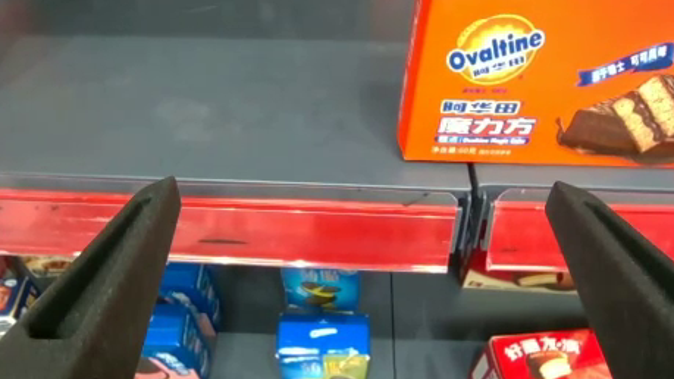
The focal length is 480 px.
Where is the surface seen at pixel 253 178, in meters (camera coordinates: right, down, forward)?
(-0.047, -0.006, 0.269)

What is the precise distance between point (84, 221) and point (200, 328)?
1.169ft

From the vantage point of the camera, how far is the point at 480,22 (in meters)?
0.208

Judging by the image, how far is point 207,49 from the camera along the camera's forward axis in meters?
0.349

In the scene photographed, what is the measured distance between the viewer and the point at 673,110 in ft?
0.784

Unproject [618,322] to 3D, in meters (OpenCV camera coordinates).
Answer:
(0.056, 0.026, 0.094)

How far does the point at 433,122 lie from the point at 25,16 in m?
0.334

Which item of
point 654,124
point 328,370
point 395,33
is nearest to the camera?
point 654,124

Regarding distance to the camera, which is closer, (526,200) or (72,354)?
(72,354)

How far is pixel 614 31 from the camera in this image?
20.9 cm

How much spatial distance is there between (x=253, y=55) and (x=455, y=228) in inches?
7.40

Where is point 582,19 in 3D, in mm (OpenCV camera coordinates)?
(103, -71, 206)

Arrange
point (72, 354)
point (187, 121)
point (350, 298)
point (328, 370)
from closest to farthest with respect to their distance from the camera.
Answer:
point (72, 354) < point (187, 121) < point (328, 370) < point (350, 298)

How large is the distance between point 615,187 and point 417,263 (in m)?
0.114

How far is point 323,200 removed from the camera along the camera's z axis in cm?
26.7

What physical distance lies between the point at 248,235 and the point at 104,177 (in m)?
0.087

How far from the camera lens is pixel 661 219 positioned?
25.6 centimetres

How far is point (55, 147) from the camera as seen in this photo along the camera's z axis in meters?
0.286

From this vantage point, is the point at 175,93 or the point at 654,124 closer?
the point at 654,124

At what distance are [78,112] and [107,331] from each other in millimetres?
267

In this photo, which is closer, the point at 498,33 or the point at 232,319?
the point at 498,33

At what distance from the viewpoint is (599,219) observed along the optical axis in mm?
109

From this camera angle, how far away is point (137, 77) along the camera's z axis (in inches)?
12.96
